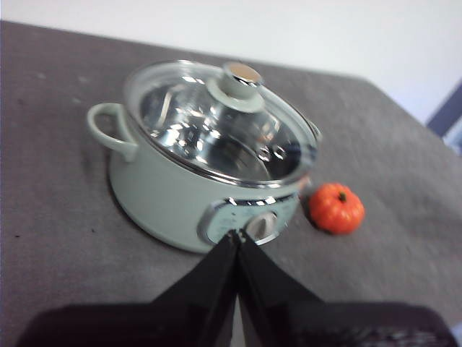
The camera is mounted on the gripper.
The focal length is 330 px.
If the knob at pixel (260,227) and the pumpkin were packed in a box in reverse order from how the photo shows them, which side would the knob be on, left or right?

right

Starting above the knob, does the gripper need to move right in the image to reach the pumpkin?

yes

